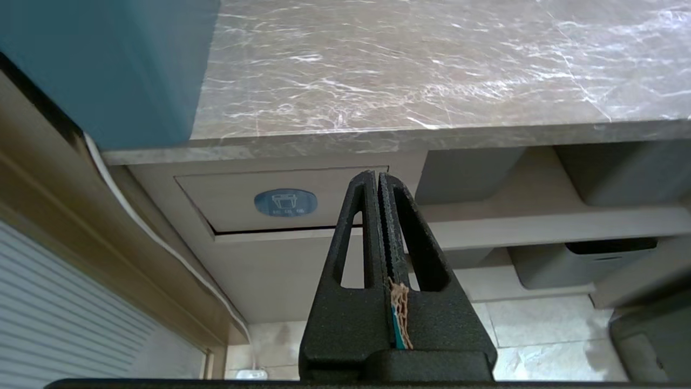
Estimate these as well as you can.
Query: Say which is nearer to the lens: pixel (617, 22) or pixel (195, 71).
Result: Pixel (195, 71).
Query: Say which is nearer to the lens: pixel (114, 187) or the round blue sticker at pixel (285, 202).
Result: Pixel (114, 187).
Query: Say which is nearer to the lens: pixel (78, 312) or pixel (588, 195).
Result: Pixel (78, 312).
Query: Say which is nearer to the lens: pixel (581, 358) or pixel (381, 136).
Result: Pixel (381, 136).
